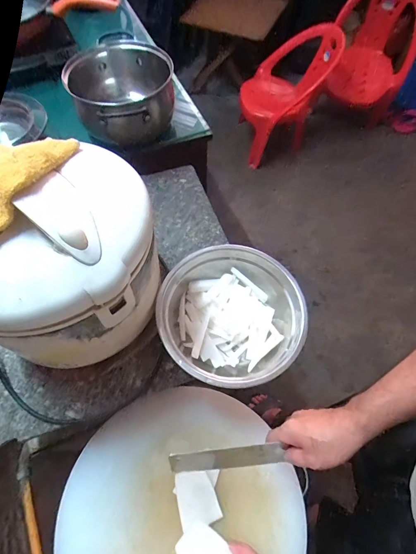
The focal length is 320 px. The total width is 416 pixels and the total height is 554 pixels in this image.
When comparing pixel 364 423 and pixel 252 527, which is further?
pixel 252 527

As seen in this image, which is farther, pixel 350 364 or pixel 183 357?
pixel 350 364

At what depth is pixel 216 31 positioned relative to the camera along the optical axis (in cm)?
179.8

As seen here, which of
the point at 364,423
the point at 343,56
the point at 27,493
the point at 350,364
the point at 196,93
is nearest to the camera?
the point at 364,423

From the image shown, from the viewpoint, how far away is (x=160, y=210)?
68.7cm

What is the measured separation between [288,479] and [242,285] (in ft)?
1.08

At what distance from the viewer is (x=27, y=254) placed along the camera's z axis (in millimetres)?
332

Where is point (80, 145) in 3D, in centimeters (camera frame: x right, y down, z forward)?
(-16.4, -16.9, 41.5)

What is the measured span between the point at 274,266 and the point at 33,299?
376 millimetres

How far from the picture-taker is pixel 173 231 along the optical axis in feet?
2.19

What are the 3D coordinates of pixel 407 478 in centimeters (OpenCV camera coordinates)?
(25.5, 25.8, 41.5)

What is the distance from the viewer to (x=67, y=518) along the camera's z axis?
1.539ft

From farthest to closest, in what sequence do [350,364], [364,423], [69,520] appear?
1. [350,364]
2. [69,520]
3. [364,423]

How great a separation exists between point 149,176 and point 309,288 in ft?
3.23

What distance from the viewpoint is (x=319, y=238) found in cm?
181.2

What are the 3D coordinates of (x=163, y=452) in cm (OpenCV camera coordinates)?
(-7.3, 29.2, 54.0)

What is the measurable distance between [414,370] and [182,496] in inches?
14.72

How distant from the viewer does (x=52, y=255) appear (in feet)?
1.09

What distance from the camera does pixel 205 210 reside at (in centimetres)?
70.4

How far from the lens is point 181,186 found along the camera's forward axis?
2.386 feet

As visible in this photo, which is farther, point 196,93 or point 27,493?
point 196,93

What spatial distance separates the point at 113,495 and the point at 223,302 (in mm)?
343

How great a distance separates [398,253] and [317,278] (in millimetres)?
506
